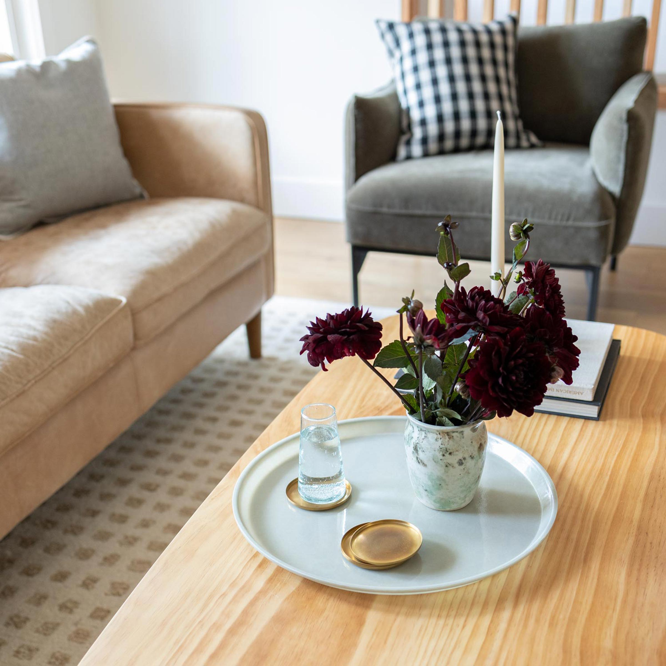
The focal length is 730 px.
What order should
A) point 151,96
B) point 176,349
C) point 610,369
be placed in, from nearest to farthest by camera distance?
1. point 610,369
2. point 176,349
3. point 151,96

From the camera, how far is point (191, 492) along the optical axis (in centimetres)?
155

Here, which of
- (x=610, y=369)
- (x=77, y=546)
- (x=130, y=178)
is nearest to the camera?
(x=610, y=369)

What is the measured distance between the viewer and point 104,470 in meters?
1.65

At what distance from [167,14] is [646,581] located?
11.1 ft

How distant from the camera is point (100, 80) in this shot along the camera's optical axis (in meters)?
2.02

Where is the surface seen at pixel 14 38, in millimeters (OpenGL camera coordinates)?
(-1348, 1246, -3088)

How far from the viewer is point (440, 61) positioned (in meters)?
2.38

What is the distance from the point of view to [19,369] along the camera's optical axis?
1.20 m

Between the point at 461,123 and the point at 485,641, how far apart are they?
1.99 metres

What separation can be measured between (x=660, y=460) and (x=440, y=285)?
1699 millimetres

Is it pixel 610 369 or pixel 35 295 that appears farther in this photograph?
pixel 35 295

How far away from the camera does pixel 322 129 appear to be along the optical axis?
3416mm

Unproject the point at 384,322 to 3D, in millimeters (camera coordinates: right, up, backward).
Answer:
(99, 21, -1409)

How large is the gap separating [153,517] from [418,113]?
1.57 metres

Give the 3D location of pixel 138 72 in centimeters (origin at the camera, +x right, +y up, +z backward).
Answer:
(-95, 128, -358)

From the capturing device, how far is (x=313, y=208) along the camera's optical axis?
3.55 metres

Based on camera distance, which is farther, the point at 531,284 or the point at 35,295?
the point at 35,295

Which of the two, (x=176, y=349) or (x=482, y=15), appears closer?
(x=176, y=349)

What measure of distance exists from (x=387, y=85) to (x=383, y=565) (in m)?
2.11

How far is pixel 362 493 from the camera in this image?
0.91 meters

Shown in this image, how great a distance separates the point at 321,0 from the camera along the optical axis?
3.18 meters

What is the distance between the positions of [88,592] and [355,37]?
8.68 feet
